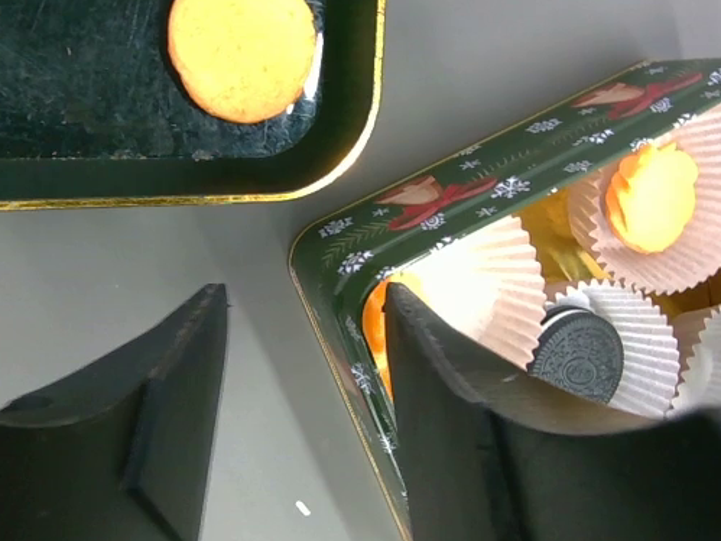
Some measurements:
[request] Does a band rising from the image's bottom edge touch the paper cup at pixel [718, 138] before it touches the round orange cookie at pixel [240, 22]?
[reply] Yes.
[request] Does the paper cup sit sideways between the round orange cookie and the image's left edge?
[reply] No.
[request] Which has fewer pixel columns between it and the image's right edge: the round orange cookie or the paper cup?
[reply] The paper cup.
